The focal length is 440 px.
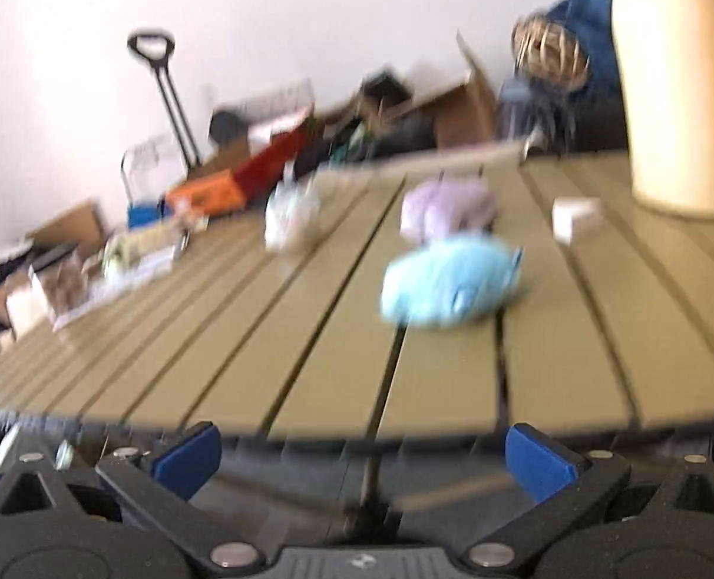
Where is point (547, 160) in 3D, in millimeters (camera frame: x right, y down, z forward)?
(282, -197, 592)

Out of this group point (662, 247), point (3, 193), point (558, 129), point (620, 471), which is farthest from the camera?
point (3, 193)

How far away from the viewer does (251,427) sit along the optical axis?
21.8cm

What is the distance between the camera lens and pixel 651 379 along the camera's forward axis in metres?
0.17

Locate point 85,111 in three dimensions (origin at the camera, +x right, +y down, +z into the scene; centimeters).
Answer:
(-102.4, -69.5, 133.2)

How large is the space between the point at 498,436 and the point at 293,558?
13.6 cm

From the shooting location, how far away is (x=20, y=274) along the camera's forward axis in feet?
4.00

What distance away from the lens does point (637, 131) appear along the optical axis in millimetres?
334

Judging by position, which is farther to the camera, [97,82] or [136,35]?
[97,82]

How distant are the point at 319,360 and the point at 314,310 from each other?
72 millimetres

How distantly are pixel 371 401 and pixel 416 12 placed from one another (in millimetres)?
1148

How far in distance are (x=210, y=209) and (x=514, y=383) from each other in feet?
2.58

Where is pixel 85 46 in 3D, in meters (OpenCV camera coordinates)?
(-1.005, -0.925, 1.211)

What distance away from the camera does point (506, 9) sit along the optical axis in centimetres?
94.3

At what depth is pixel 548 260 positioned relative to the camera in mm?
305

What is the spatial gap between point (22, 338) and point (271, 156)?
589 millimetres

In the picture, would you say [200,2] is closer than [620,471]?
No

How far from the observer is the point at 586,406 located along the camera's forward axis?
0.552 feet

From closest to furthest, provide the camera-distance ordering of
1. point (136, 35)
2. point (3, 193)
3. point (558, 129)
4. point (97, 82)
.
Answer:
point (558, 129) < point (136, 35) < point (97, 82) < point (3, 193)

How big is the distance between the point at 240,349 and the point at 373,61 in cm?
106.0

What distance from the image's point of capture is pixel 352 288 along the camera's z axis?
34.7cm

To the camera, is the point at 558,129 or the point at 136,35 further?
the point at 136,35

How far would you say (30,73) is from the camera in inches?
50.78
